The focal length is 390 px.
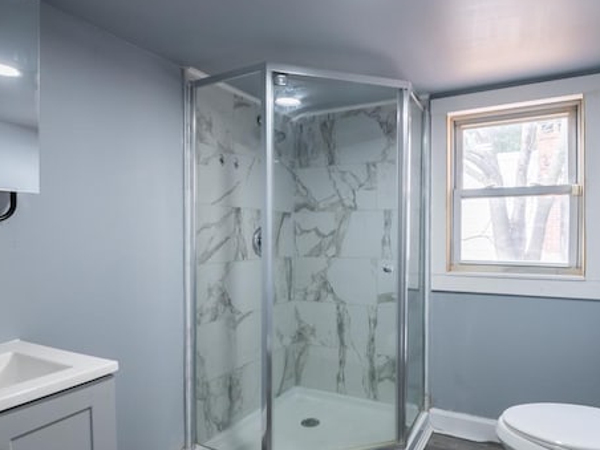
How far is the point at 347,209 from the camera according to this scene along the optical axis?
258cm

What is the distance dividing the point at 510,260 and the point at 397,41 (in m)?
1.37

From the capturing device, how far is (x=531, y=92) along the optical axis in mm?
2039

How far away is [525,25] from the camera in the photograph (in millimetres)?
1540

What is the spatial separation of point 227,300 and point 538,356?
1760mm

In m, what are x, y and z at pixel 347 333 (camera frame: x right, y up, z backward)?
(0.33, -0.74, -2.60)

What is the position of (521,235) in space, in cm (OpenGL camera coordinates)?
(129, -6, -215)

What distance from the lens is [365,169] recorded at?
8.16 ft

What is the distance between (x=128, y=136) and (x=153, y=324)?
862 mm

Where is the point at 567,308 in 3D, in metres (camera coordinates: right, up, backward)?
(1.44, -0.45, -1.93)

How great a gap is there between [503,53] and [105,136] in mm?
1805

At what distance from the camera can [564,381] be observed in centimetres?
192

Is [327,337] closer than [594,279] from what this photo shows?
No

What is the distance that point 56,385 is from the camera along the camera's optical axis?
1.07m

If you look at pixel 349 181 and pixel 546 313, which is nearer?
pixel 546 313

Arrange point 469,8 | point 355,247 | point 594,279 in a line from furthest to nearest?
point 355,247 > point 594,279 > point 469,8

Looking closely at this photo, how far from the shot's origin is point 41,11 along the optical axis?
1.59 meters

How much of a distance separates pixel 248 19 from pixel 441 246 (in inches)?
61.7

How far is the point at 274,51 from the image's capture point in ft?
6.27

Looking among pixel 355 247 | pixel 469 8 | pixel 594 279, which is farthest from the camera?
pixel 355 247

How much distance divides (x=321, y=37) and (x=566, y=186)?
150 centimetres

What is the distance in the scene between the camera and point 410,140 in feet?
7.11

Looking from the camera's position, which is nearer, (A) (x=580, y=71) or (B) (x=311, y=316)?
(A) (x=580, y=71)
